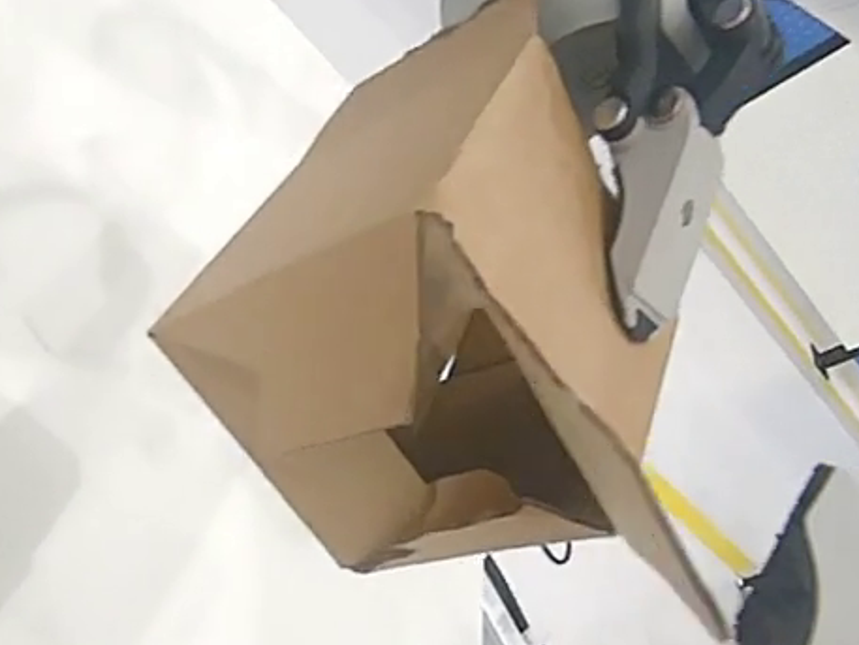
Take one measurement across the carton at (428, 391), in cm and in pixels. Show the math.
Physical size ≈ 8.7 cm
Edges: (257, 466), (621, 308)
Apparent size = sqrt((621 - 257)^2 + (466 - 308)^2) = 397 px
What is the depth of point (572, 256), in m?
0.187
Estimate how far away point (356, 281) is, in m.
0.162
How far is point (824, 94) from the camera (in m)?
3.206
